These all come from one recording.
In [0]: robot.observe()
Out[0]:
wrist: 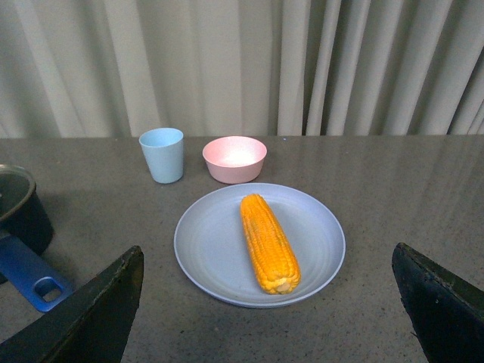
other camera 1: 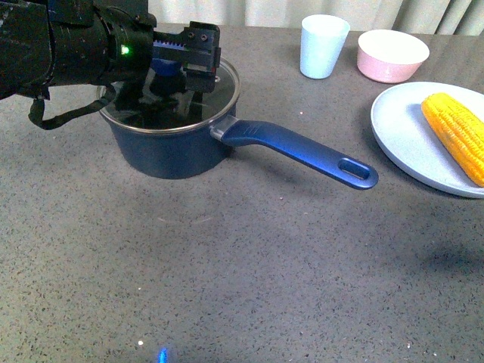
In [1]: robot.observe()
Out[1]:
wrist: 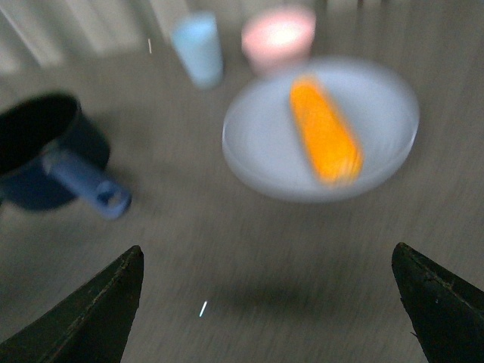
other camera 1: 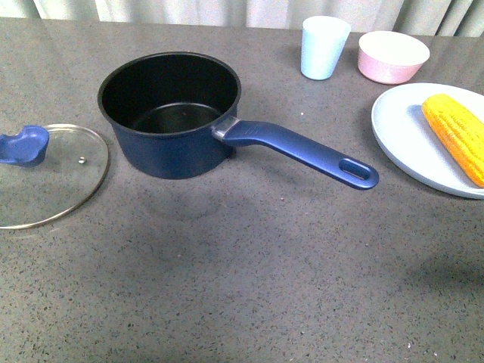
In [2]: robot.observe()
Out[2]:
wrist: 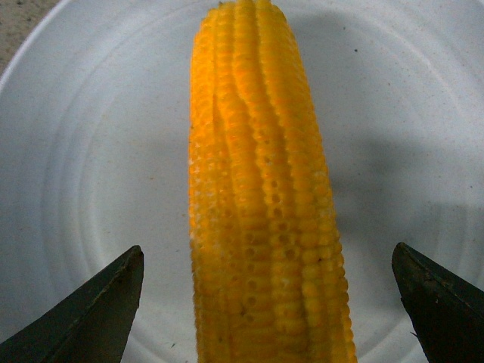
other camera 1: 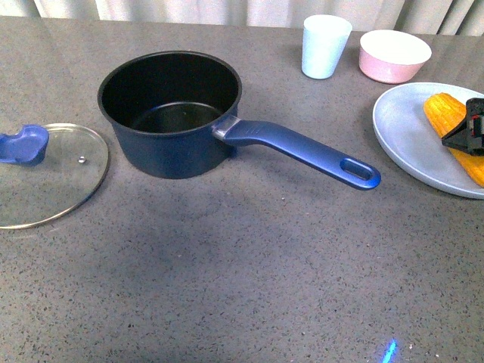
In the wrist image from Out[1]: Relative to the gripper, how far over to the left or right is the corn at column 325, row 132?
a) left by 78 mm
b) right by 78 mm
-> b
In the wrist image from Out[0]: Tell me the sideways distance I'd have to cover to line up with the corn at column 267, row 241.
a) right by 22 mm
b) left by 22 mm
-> a
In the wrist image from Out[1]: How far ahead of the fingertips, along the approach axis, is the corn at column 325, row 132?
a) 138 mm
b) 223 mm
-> b
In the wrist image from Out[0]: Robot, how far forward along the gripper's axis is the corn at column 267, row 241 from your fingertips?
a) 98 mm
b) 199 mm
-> b
